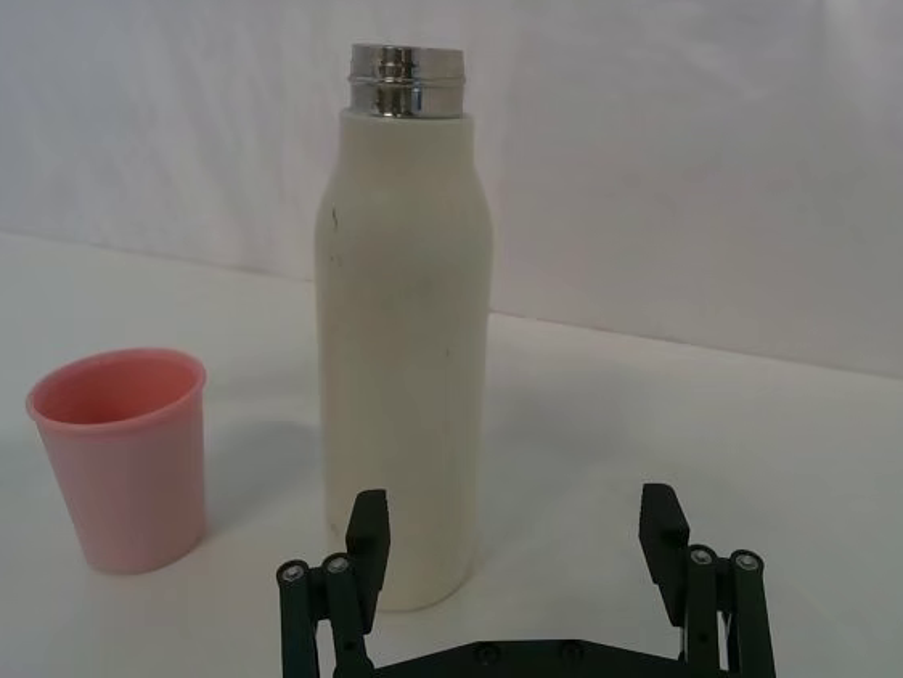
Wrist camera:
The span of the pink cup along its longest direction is 10.0 cm.
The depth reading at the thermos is 22.3 cm.
